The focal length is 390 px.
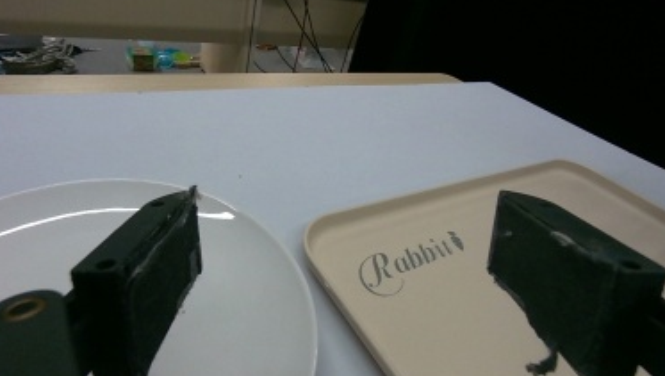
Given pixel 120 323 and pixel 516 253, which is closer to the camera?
pixel 120 323

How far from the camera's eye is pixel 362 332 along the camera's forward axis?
0.204 metres

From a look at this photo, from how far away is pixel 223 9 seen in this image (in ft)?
4.374

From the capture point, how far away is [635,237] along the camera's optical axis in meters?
0.369

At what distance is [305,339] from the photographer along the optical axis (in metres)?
0.202

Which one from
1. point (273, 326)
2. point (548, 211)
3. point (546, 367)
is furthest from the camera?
point (546, 367)

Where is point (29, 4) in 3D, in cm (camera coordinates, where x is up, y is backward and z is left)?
(48.7, -97.8, 80.3)

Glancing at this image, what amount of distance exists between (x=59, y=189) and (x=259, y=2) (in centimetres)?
135.4

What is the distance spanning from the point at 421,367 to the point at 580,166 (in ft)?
1.146

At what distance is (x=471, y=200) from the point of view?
0.362 meters

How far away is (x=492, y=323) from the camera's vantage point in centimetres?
24.6

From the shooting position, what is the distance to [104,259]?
65mm

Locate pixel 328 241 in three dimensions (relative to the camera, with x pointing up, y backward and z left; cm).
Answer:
(-3.7, -26.7, 0.3)

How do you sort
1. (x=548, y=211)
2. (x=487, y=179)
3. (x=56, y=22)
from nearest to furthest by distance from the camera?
(x=548, y=211)
(x=487, y=179)
(x=56, y=22)

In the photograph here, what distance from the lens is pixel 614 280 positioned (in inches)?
2.54

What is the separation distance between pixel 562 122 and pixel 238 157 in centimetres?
56.2

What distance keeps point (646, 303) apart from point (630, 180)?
1.767 feet

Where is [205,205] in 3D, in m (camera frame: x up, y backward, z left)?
(-0.012, -0.265, 0.088)

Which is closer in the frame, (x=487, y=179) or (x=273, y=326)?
(x=273, y=326)

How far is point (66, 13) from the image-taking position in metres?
1.051

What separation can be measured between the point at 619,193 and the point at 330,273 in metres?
0.358

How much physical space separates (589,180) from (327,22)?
53.92 inches

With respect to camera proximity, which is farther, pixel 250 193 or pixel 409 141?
pixel 409 141
